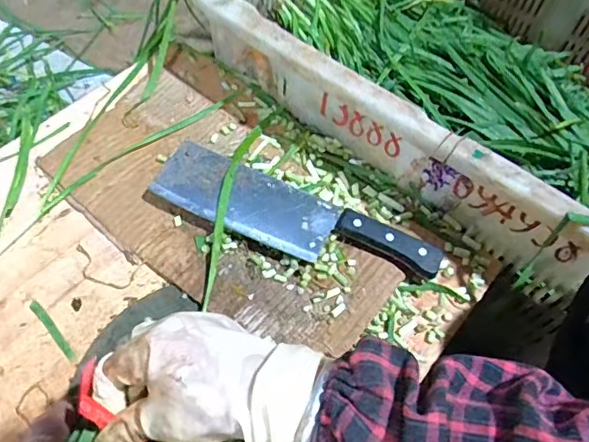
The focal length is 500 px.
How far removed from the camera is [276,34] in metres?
0.467

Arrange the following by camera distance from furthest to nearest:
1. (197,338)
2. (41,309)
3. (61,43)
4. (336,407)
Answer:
(61,43)
(41,309)
(197,338)
(336,407)

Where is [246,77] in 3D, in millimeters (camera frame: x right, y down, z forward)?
(-55, -165, 569)

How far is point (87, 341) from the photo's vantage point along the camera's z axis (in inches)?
16.24

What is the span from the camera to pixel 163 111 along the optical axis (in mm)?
535

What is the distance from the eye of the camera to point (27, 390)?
15.34 inches

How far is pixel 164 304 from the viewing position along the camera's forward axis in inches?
16.76

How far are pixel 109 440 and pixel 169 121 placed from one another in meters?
0.330

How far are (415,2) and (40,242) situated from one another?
57.4cm

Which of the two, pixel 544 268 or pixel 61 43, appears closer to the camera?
pixel 544 268

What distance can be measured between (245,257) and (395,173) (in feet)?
0.580

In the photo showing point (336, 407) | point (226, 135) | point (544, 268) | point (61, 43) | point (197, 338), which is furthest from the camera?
point (61, 43)

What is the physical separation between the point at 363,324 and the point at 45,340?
0.266 m

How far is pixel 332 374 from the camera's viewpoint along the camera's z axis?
0.887 ft

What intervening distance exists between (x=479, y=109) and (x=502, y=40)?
202 millimetres

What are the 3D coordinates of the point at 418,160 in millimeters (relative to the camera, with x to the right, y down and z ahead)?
(117, -58, 469)

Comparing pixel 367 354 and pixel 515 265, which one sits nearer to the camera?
pixel 367 354

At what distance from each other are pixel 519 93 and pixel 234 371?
0.489 metres

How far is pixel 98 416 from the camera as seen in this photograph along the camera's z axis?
0.979 feet

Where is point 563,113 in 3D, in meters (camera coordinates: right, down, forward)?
(0.317, -0.127, 0.585)

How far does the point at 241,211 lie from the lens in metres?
0.459

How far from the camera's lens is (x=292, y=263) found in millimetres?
446

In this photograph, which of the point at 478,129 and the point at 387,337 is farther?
the point at 478,129
